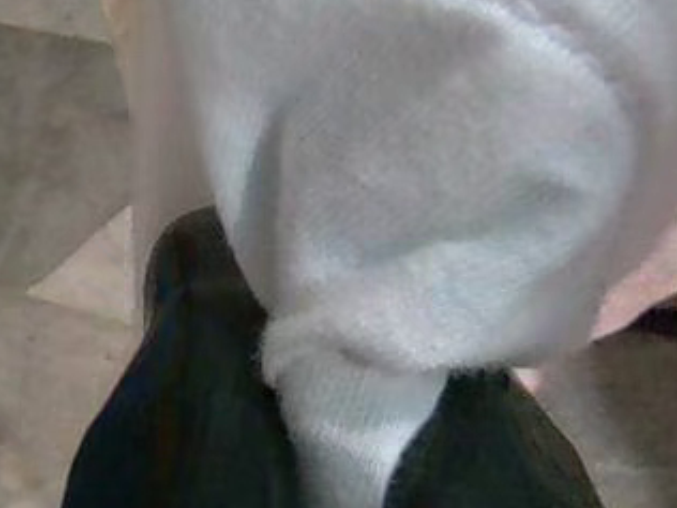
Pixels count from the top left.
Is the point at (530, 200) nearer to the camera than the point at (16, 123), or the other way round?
The point at (530, 200) is in front.

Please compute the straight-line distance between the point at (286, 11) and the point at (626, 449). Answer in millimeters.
My estimate is 774 millimeters.

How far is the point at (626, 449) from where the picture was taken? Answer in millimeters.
The point at (626, 449) sits about 771 millimeters away.

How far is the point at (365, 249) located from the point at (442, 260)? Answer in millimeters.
Somewhere around 5 millimeters.

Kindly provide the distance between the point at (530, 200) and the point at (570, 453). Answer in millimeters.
Close to 21 millimeters.

